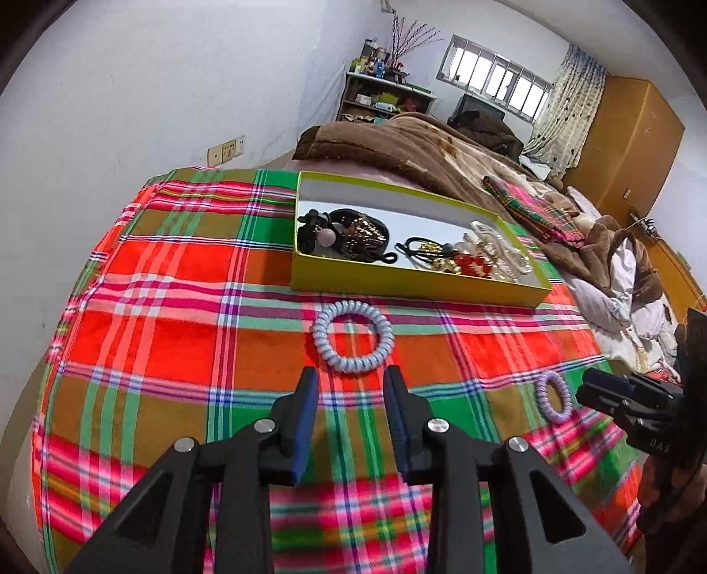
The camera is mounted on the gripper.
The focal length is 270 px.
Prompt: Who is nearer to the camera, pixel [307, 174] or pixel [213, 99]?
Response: pixel [307, 174]

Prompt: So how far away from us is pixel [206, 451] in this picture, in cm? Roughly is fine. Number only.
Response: 7

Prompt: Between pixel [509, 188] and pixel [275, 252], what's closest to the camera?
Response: pixel [275, 252]

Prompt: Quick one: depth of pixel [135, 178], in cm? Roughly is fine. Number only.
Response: 57

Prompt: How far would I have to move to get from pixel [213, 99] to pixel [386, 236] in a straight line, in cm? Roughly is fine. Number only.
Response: 98

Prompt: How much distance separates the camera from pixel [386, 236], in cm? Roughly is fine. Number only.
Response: 24

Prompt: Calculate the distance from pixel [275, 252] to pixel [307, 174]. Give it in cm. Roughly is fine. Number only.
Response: 11

